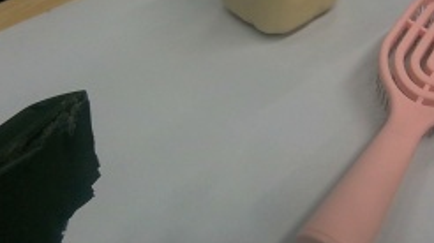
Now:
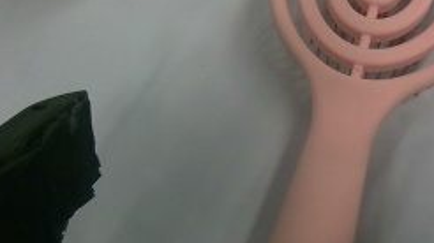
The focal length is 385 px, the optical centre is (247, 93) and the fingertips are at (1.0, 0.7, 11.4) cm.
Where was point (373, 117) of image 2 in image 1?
[424, 123]
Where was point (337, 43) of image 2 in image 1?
[411, 84]
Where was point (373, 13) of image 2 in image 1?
[433, 75]
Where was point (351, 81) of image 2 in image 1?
[415, 104]
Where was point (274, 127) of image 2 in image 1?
[353, 137]
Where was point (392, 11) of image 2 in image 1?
out of view
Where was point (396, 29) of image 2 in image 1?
out of view
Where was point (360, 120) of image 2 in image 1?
[417, 123]
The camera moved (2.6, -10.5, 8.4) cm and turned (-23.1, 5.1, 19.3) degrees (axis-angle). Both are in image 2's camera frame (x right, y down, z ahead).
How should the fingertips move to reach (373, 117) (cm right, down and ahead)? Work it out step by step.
In image 1: (424, 123)
Lens distortion: small
With the camera's turn undone = (424, 123) rotated by (23.1, -5.1, -19.3) degrees = (370, -91)
Shift in y = -91 - 117 = -208 px
Pixels from centre = -91 - 93 = -184 px
Depth = (focal length * move down - pixels from centre * move ahead) / shift = (385 * (-10.5) - (-184) * 8.4) / (-208) = (-4042.5 - (-1545.6)) / (-208) = -2496.9 / (-208) = 12.0 cm
Right of the camera = (x - centre x) * depth / focal length = (373 - 247) * 12.0 / 385 = 3.9 cm
Down from the camera = (y - centre y) * depth / focal length = (117 - 93) * 12.0 / 385 = 0.7 cm
From the fingertips = (right, down, depth) - fingertips = (3.9, 0.7, 12.0) - (1.0, 0.7, 11.4) = (2.9, 0.0, 0.6) cm
Between the fingers? maybe
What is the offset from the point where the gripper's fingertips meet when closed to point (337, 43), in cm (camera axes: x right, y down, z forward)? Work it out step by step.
In image 1: (411, 84)
Lens distortion: small
With the camera's turn undone = (411, 84) rotated by (23.1, -5.1, -19.3) degrees = (349, -132)
Shift in y = -132 - 43 = -175 px
Pixels from centre = -132 - 93 = -225 px
Depth = (focal length * move down - pixels from centre * move ahead) / shift = (385 * (-10.5) - (-225) * 8.4) / (-175) = (-4042.5 - (-1890)) / (-175) = -2152.5 / (-175) = 12.3 cm
Right of the camera = (x - centre x) * depth / focal length = (337 - 247) * 12.3 / 385 = 2.9 cm
Down from the camera = (y - centre y) * depth / focal length = (43 - 93) * 12.3 / 385 = -1.6 cm
From the fingertips = (right, down, depth) - fingertips = (2.9, -1.6, 12.3) - (1.0, 0.7, 11.4) = (1.9, -2.3, 0.9) cm
Between the fingers? no
